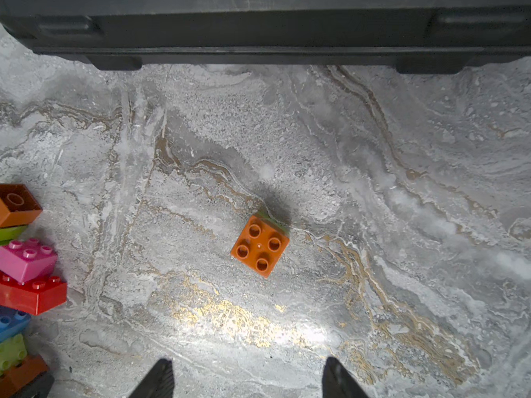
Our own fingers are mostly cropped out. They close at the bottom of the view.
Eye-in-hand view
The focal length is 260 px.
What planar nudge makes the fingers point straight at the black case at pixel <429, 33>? Shift 0.096m to the right and 0.110m up.
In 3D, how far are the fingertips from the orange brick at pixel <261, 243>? The gap is 0.098m.
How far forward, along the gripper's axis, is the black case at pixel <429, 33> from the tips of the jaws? Roughly 0.108m ahead of the tips.
